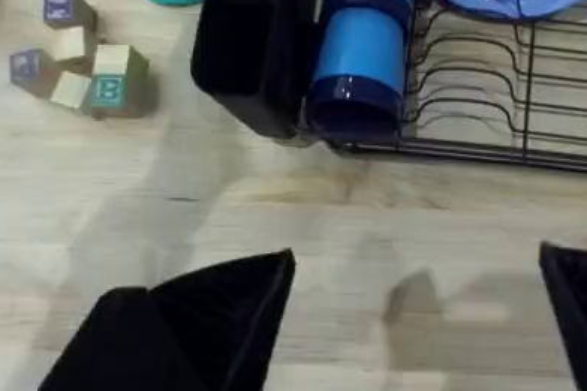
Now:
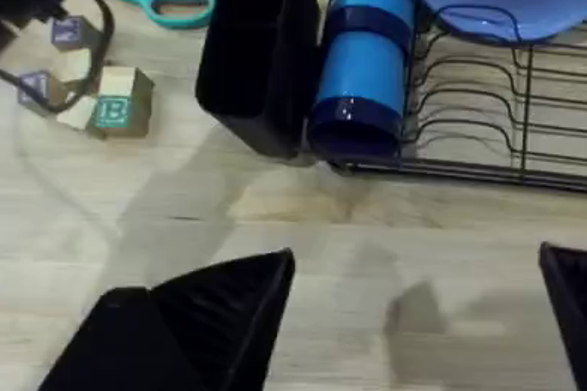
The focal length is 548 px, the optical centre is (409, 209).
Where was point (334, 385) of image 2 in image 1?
[334, 366]
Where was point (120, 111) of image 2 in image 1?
[115, 90]
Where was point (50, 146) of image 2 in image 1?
[45, 126]
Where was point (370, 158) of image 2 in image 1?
[370, 138]
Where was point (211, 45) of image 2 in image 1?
[206, 22]
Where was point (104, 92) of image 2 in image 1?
[98, 71]
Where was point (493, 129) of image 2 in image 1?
[495, 108]
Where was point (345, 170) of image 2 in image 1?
[344, 150]
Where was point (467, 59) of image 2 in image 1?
[469, 36]
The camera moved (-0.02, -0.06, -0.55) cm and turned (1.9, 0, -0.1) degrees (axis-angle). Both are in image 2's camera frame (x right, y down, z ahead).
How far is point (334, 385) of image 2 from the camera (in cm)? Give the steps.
In image 1: (334, 366)
Lens distortion: small
With the camera's turn undone = (334, 366) rotated by (-1.9, 0, 0.1) degrees = (333, 386)
Parallax in x = 333 - 334 = -1 px, too small to triangulate
Depth by eye ≈ 45.7 cm
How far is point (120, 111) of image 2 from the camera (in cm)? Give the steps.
In image 1: (115, 90)
Lens distortion: small
With the camera's turn undone = (115, 90) rotated by (-1.9, 0, 0.1) degrees = (117, 108)
Parallax in x = 117 - 120 = -3 px, too small to triangulate
Depth by eye ≈ 49.3 cm
